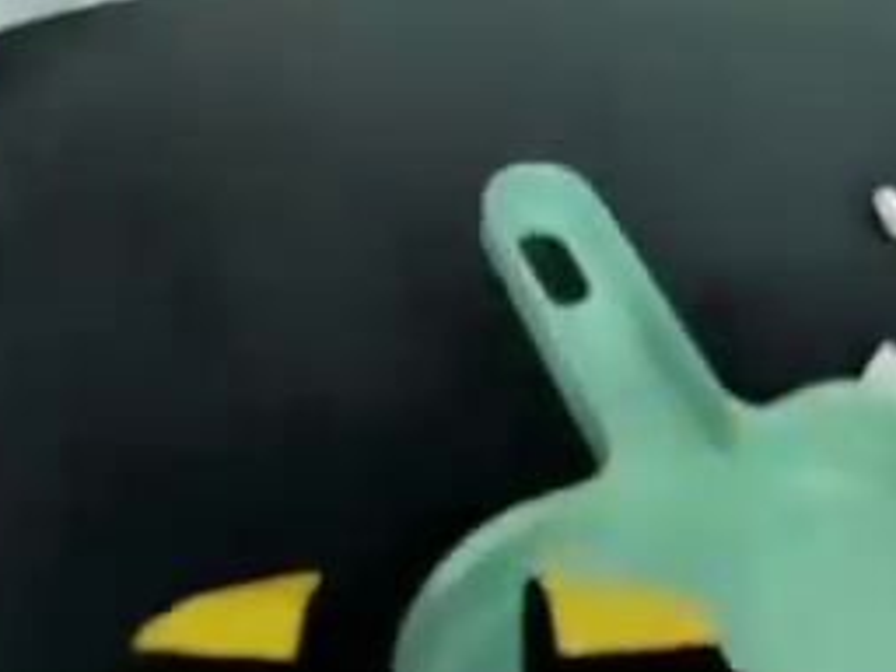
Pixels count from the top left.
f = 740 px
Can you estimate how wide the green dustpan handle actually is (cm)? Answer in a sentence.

Side to side, the width of the green dustpan handle is about 3.0 cm.

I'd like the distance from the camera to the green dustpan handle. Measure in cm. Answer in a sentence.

The green dustpan handle has a depth from the camera of 14.8 cm.

